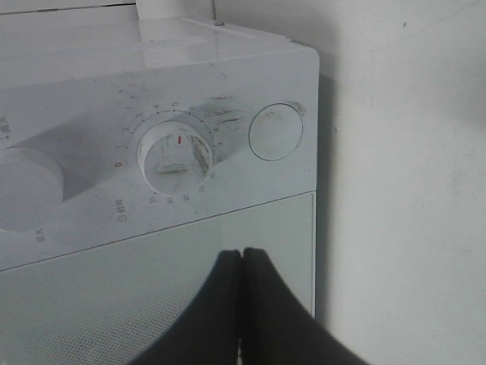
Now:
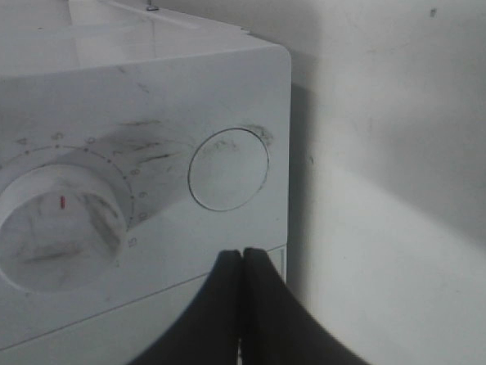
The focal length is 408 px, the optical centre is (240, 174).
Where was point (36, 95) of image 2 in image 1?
[165, 79]
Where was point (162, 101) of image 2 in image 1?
[234, 84]
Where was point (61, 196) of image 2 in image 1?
[179, 136]
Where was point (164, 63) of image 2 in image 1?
[236, 60]
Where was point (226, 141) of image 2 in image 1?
[274, 112]
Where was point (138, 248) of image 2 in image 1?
[216, 180]
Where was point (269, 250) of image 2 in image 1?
[303, 193]
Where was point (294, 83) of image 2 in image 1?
[321, 74]
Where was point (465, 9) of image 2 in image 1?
[418, 23]
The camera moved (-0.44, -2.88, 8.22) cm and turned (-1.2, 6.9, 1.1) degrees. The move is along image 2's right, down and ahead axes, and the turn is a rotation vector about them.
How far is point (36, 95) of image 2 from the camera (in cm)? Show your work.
Match in image 1: (165, 79)
Lens distortion: small
Corrected for the turn = (165, 79) rotated by (1.2, -6.9, -1.1) degrees = (110, 69)
Disparity in x = 110 - 36 = 74 px
Pixels from centre = 110 - 240 = -130 px
Depth = (focal length * move right - pixels from centre * move ahead) / disparity = (408 * (-0.44) - (-130) * 8.22) / 74 = (-179.52 - (-1068.6)) / 74 = 889.08 / 74 = 12.0 cm
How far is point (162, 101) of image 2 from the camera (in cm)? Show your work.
Match in image 1: (234, 84)
Lens distortion: small
Corrected for the turn = (234, 84) rotated by (1.2, -6.9, -1.1) degrees = (183, 75)
Disparity in y = 75 - 101 = -26 px
Pixels from centre = 75 - 174 = -99 px
Depth = (focal length * move down - pixels from centre * move ahead) / disparity = (408 * (-2.88) - (-99) * 8.22) / (-26) = (-1175.04 - (-813.78)) / (-26) = -361.26 / (-26) = 13.9 cm
